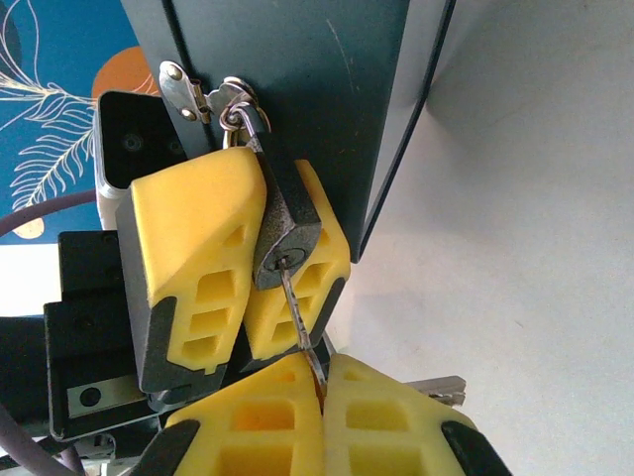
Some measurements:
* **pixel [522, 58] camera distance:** 15.5 cm
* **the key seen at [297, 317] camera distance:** 9.2 cm
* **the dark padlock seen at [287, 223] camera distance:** 8.3 cm
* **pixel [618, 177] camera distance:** 11.9 cm
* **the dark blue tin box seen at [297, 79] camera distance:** 8.8 cm
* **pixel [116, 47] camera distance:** 58.1 cm
